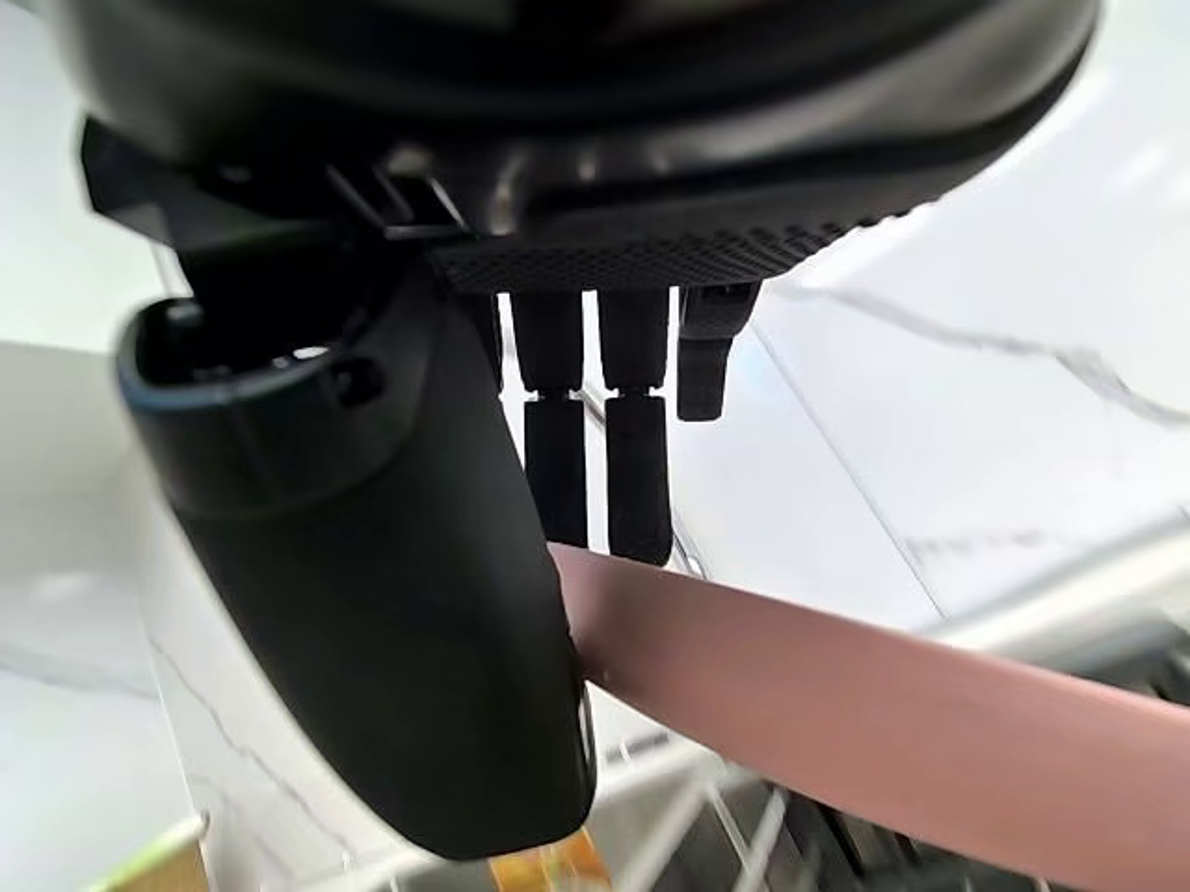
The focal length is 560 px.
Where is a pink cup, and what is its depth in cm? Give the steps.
Pixel: (837, 714)
Edge pixels: (844, 811), (893, 633)
Size in pixels = √((893 - 844)² + (811 - 633)²) = 185 px
Actual size ≈ 2.3 cm
Distance = focal length × actual size / size in pixels = 560 × 2.3 / 185 = 7.0 cm
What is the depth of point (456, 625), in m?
0.060
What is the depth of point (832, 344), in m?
0.447
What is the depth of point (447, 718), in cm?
6.6
